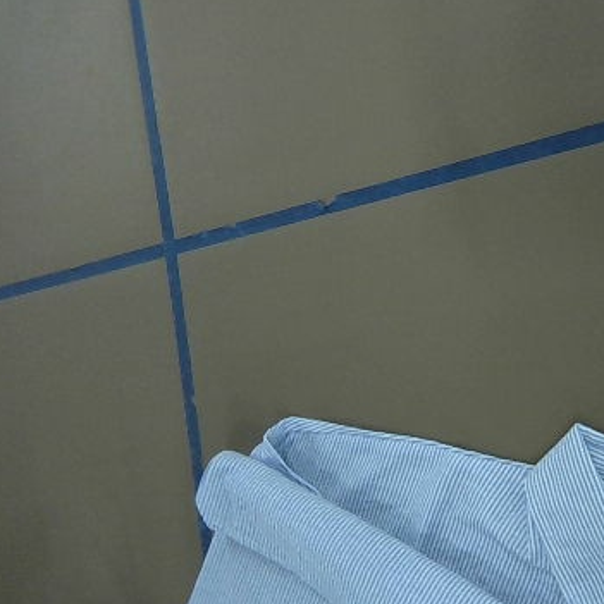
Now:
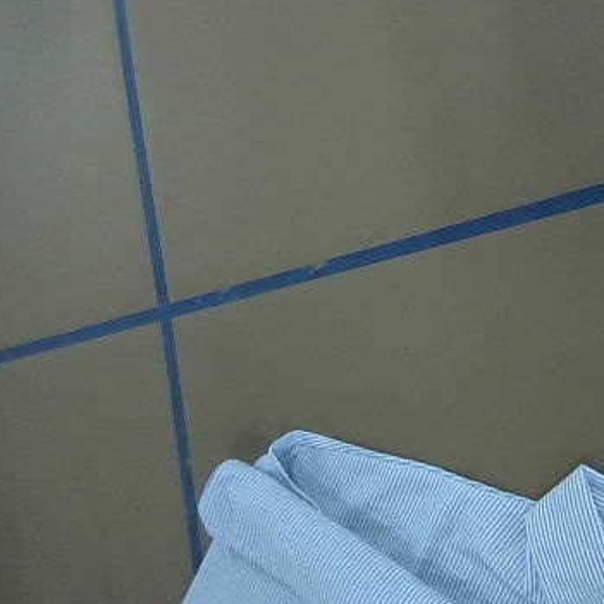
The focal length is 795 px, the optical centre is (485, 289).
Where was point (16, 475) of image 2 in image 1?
[19, 412]
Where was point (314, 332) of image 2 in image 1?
[322, 269]
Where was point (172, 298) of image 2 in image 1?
[178, 234]
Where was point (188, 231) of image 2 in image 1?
[194, 165]
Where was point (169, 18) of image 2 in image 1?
out of view
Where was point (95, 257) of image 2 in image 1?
[99, 191]
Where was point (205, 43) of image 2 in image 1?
out of view
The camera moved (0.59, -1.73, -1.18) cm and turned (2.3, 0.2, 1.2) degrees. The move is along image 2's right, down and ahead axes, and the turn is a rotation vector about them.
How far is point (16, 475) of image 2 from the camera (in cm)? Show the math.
Match in image 1: (19, 412)
Lens distortion: small
With the camera's turn undone = (19, 412) rotated by (-2.3, -0.2, -1.2) degrees = (15, 455)
Disparity in y = 455 - 475 = -20 px
Pixels from centre = 455 - 289 = 166 px
Depth = (focal length * move down - pixels from centre * move ahead) / disparity = (795 * (-1.73) - 166 * (-1.18)) / (-20) = (-1375.35 - (-195.88)) / (-20) = -1179.47 / (-20) = 59.0 cm
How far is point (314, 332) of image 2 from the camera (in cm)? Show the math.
Match in image 1: (322, 269)
Lens distortion: small
With the camera's turn undone = (322, 269) rotated by (-2.3, -0.2, -1.2) degrees = (319, 304)
Disparity in y = 304 - 332 = -28 px
Pixels from centre = 304 - 289 = 15 px
Depth = (focal length * move down - pixels from centre * move ahead) / disparity = (795 * (-1.73) - 15 * (-1.18)) / (-28) = (-1375.35 - (-17.7)) / (-28) = -1357.65 / (-28) = 48.5 cm
